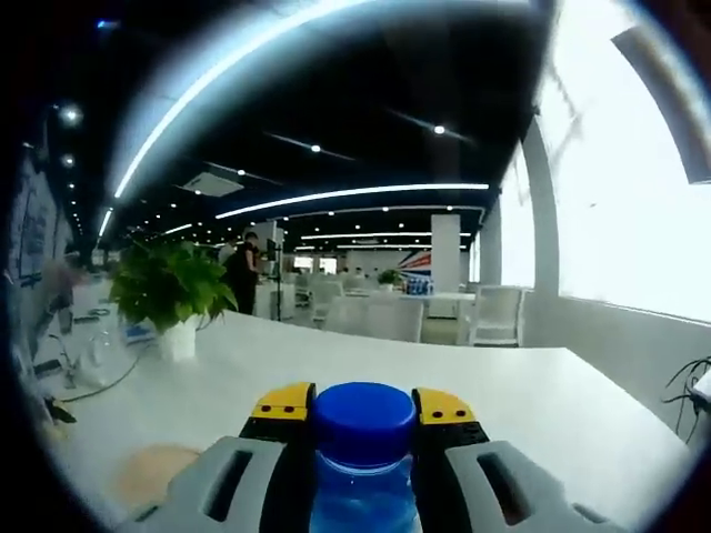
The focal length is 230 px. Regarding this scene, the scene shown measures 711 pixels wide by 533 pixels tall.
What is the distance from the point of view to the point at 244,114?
6.704 feet

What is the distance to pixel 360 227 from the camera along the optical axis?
4940 mm

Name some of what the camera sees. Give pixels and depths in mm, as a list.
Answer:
- Mizone bottle [363, 444]: 62 mm

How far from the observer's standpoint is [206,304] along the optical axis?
0.490 meters

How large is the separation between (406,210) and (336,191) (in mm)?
1628

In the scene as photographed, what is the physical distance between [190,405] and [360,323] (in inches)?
32.26

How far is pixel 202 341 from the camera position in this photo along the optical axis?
0.669 meters

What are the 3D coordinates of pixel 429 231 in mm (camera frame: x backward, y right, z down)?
(-4825, 1370, -874)

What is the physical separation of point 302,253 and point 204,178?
264.7cm

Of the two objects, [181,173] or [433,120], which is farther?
[181,173]

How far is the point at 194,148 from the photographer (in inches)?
93.15

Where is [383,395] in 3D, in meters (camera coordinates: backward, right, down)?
(-0.082, 0.007, 0.047)

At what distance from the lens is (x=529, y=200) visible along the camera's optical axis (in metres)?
1.991

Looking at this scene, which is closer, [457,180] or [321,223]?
[457,180]

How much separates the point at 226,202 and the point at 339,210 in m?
2.438

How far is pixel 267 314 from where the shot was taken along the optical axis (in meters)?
3.739

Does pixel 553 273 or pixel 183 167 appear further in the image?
pixel 183 167

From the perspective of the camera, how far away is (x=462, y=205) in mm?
4414
